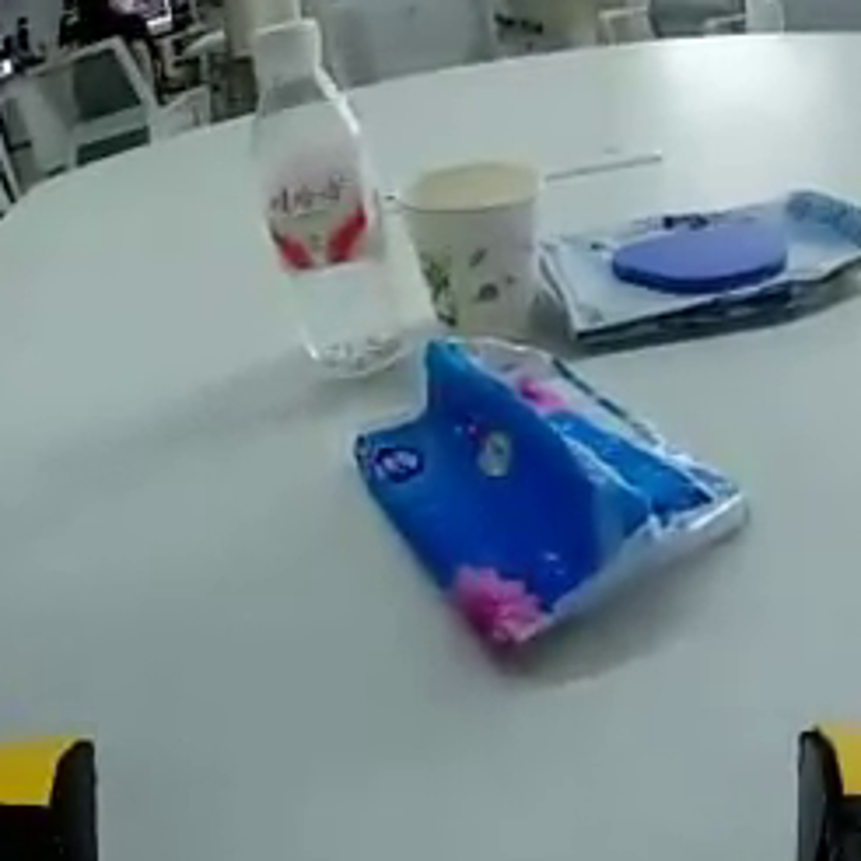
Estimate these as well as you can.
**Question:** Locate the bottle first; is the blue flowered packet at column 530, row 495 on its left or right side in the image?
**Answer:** Right.

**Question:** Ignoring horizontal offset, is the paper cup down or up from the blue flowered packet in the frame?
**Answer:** Up.

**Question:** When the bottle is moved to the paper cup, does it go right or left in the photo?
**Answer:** Right.

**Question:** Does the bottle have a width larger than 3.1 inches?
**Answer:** No.

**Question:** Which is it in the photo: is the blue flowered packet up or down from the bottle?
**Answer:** Down.

